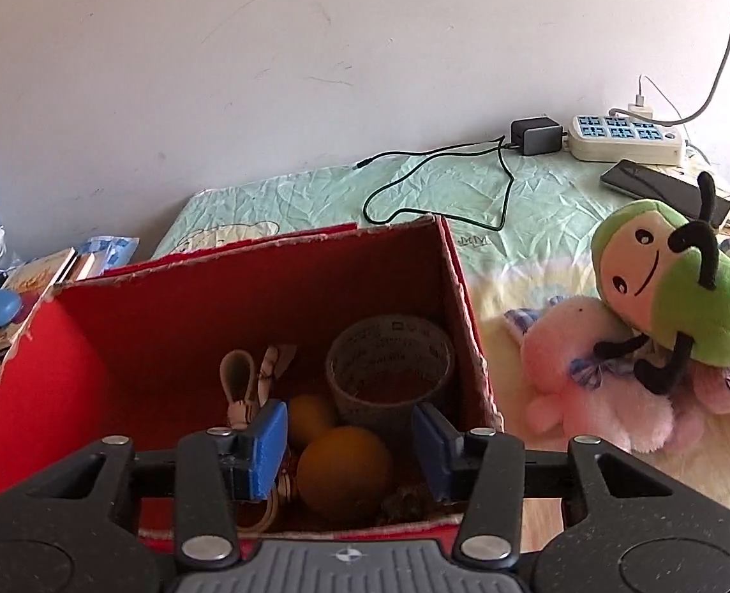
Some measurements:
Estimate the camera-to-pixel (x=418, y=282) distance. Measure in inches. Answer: 12.4 inches
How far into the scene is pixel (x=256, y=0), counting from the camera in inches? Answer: 21.2 inches
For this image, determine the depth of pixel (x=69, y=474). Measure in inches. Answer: 2.8 inches
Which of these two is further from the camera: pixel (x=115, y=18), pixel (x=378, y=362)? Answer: Pixel (x=115, y=18)
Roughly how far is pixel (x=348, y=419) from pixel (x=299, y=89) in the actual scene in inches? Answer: 19.8 inches
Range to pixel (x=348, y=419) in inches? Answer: 11.5 inches
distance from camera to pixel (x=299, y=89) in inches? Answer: 24.6 inches
